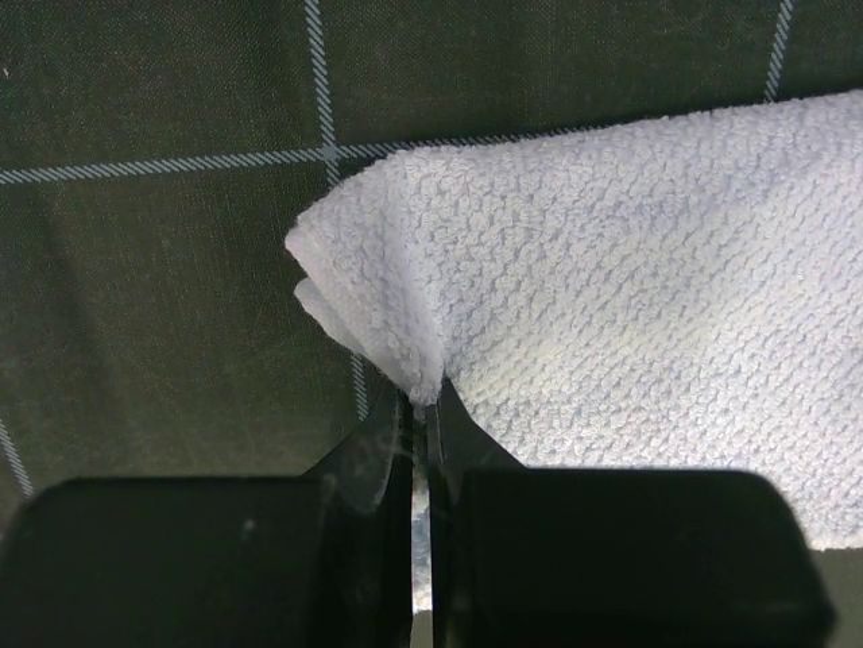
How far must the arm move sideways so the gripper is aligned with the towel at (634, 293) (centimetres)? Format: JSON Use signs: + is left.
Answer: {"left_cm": -5.4}
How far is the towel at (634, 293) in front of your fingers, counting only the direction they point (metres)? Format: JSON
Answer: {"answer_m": 0.009}
